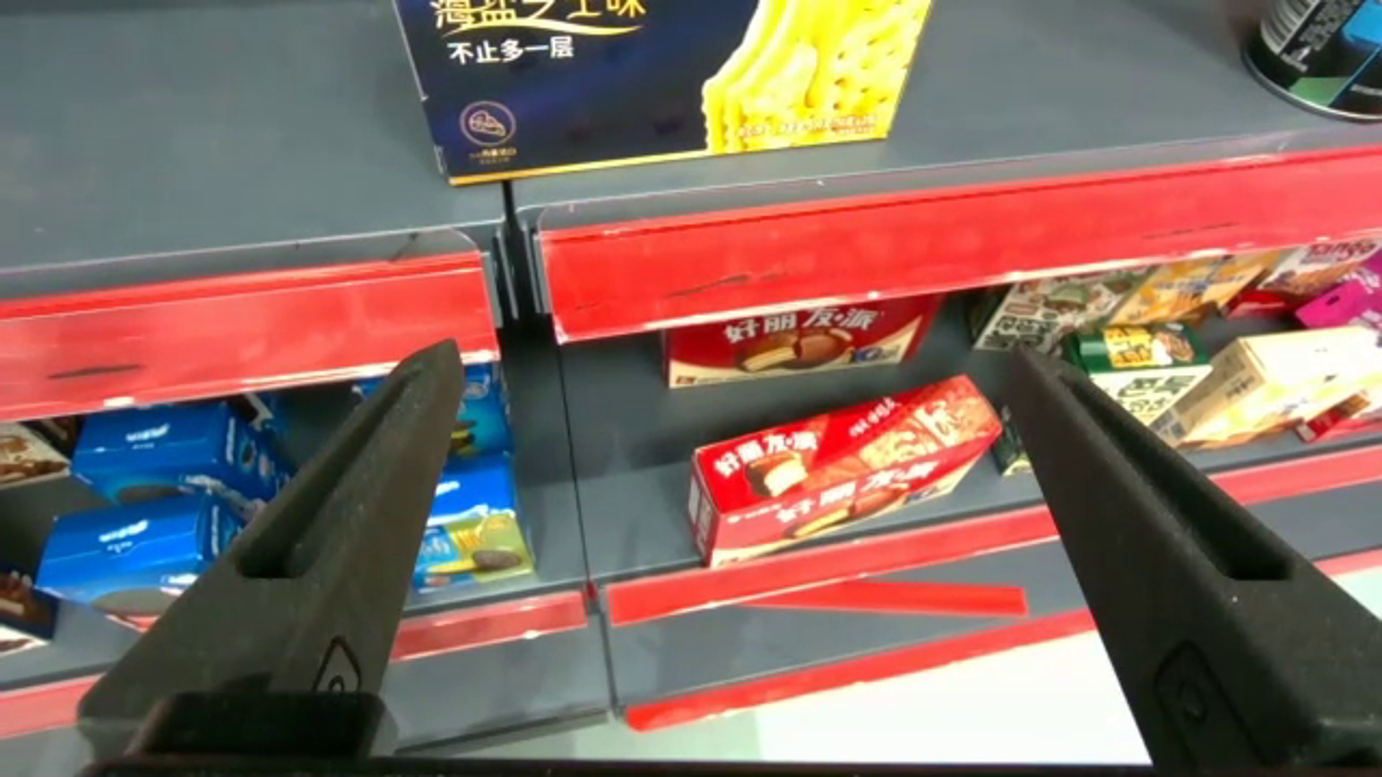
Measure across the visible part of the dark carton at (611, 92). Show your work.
Real span: about 15.8 cm
Edge pixels: (419, 92), (901, 92)
Span in the image = 901 - 419 = 482 px
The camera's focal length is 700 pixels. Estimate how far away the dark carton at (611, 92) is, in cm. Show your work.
Depth = focal length * real span / span in the image = 700 * 15.8 / 482 = 22.9 cm
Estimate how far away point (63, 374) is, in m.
0.234
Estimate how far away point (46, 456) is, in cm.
54.8
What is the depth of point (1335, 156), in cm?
27.1
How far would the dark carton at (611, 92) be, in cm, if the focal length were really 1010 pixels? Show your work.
Depth = focal length * real span / span in the image = 1010 * 15.8 / 482 = 33.1 cm
